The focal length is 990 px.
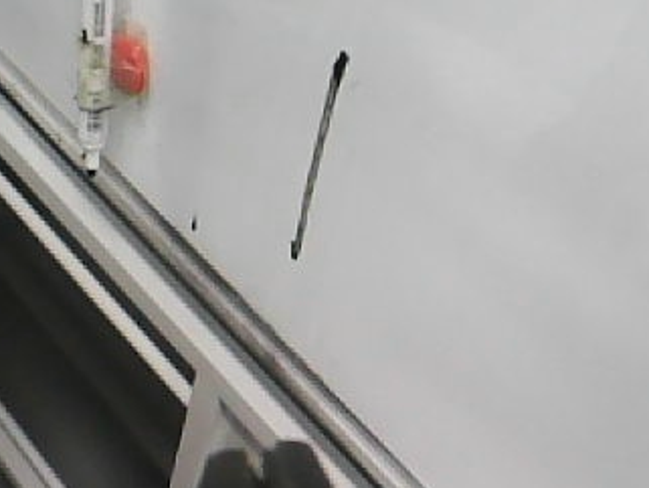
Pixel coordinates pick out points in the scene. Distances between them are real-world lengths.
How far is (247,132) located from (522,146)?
14.0 cm

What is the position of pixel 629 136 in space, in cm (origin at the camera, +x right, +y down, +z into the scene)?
(8.6, -3.0, 28.7)

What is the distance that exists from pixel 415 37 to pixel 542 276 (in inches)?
3.49

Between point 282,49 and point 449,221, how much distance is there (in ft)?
0.31

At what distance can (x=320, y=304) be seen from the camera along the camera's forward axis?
1.396 feet

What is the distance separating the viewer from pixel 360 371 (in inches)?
16.66

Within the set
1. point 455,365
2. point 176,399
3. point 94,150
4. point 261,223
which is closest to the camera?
point 455,365

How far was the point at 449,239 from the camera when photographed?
0.35m

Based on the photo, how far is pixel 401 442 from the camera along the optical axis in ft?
1.38

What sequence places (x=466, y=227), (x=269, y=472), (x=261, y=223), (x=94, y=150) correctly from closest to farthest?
(x=269, y=472), (x=466, y=227), (x=261, y=223), (x=94, y=150)

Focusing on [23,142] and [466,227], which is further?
[23,142]

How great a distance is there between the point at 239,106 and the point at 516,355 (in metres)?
0.15

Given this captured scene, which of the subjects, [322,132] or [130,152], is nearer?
[322,132]

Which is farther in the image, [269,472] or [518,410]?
[518,410]

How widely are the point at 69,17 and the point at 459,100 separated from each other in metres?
0.24

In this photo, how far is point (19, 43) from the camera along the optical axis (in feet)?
1.76

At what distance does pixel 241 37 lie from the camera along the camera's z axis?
15.53 inches

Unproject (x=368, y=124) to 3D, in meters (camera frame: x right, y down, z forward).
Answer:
(0.016, -0.043, 0.360)

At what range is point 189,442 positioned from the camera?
564 mm

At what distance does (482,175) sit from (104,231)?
0.920 feet

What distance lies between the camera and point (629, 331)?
312 millimetres

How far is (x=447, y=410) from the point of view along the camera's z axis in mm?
391

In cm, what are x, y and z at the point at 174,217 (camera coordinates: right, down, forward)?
(-7.4, -1.3, 48.7)
